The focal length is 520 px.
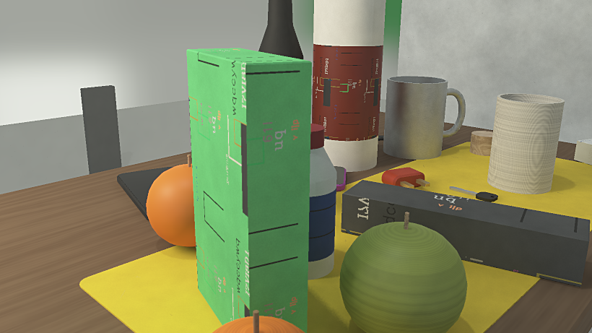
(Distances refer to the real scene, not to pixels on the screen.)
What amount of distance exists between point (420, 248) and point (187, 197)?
0.639 feet

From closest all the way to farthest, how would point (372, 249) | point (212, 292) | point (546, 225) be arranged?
point (372, 249), point (212, 292), point (546, 225)

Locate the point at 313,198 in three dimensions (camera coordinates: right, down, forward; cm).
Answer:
(1.3, 2.3, 37.0)

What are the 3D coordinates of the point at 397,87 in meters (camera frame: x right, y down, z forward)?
(0.136, -0.107, 0.691)

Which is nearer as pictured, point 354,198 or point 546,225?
point 546,225

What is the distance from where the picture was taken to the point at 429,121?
0.69 meters

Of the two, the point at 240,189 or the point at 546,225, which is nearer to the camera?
the point at 240,189

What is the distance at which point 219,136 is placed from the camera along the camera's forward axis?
289 millimetres

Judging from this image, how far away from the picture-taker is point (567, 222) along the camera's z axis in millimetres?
401

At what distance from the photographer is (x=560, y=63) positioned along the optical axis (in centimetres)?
88.5

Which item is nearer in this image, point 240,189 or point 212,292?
point 240,189

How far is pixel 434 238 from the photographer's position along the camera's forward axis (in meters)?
0.30

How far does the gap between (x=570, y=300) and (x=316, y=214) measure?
190 mm

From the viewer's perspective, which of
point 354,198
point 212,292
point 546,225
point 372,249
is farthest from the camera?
point 354,198

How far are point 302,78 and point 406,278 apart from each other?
121 mm

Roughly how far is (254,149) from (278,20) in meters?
0.41

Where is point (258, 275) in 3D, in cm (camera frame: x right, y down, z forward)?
(-2.0, 5.8, 27.9)

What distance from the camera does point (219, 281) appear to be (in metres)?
0.32

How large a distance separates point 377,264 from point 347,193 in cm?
17.3

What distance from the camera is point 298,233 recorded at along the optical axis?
0.28 meters

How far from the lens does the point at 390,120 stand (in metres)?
0.71

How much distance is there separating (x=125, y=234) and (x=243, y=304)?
217mm

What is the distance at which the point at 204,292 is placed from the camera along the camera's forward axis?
359 millimetres
